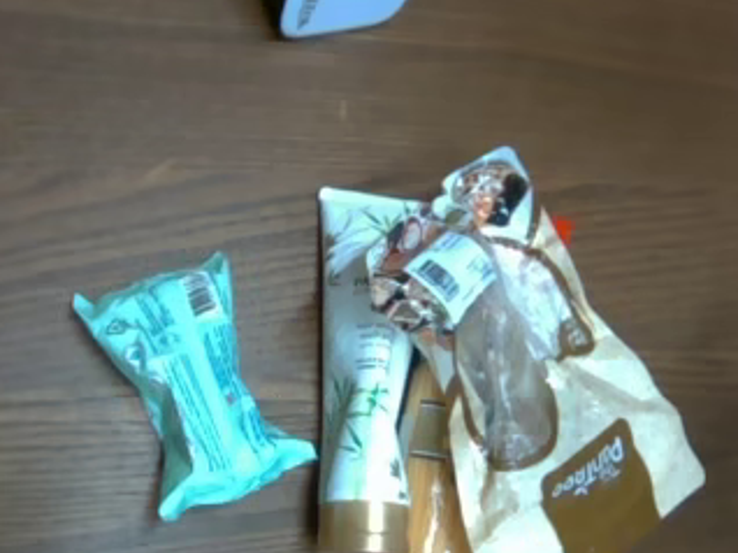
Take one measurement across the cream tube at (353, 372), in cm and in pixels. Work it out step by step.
Real size ~ 4.5 cm
Edge pixels: (322, 371), (406, 374)
Size in pixels = sqrt((406 - 322)**2 + (374 - 371)**2) = 84 px
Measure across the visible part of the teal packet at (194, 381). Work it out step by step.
Real size ~ 12.0 cm
Edge pixels: (152, 277), (242, 496)
Size in pixels = sqrt((242 - 152)**2 + (496 - 277)**2) = 237 px
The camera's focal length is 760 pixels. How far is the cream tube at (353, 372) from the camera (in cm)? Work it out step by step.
Distance from the camera = focal length * real size / size in pixels = 760 * 4.5 / 84 = 40.7 cm
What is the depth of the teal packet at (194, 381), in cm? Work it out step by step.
Distance from the camera = focal length * real size / size in pixels = 760 * 12.0 / 237 = 38.5 cm
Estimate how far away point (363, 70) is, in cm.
47.9
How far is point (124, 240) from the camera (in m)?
0.404
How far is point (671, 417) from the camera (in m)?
0.435
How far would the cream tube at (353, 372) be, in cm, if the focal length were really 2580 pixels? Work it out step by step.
Distance from the camera = focal length * real size / size in pixels = 2580 * 4.5 / 84 = 138.2 cm
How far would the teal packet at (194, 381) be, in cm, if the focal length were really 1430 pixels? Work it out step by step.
Distance from the camera = focal length * real size / size in pixels = 1430 * 12.0 / 237 = 72.4 cm
